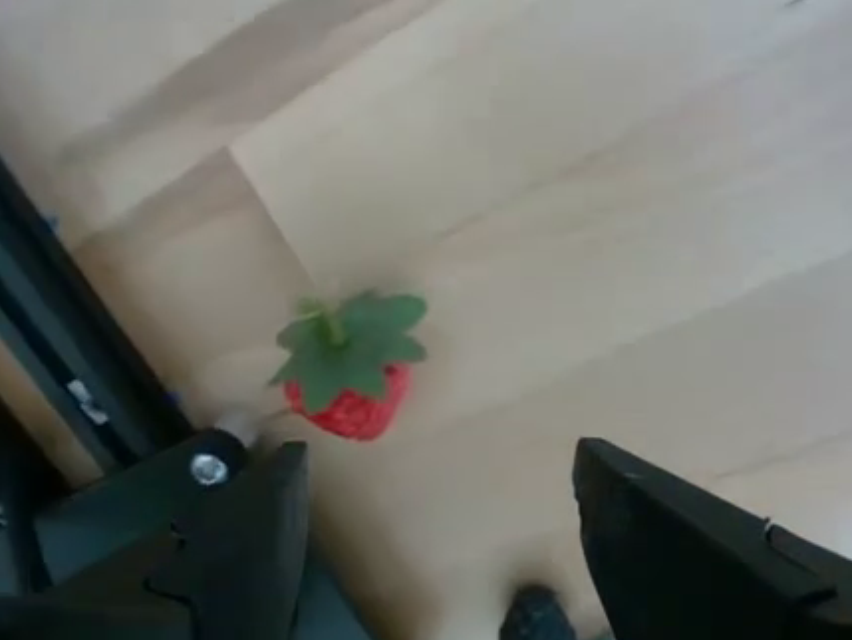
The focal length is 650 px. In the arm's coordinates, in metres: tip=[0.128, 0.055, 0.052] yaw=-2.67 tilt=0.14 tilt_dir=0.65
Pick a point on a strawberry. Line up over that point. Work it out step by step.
Strawberry: at (350, 372)
Where the gripper would land: (440, 342)
Offset right in the picture ≈ -0.020 m
Offset up in the picture ≈ -0.002 m
Picture right, in the arm's axes = (cos(yaw), sin(yaw)) = (cos(-2.67), sin(-2.67)) = (-0.891, -0.454)
Picture up, in the arm's axes = (-sin(yaw), cos(yaw)) = (0.454, -0.891)
Move = offset right * picture right + offset up * picture up = -0.020 * (-0.891, -0.454) + (-0.002) * (0.454, -0.891) = (0.017, 0.011) m
Goal = tip + move = (0.128, 0.055) + (0.017, 0.011) = (0.145, 0.066) m
Length of the move = sqrt(0.017^2 + 0.011^2) = 0.02025 m
Lined up before moving (within 0.02 m)? 0.02025 >= 0.02, so no
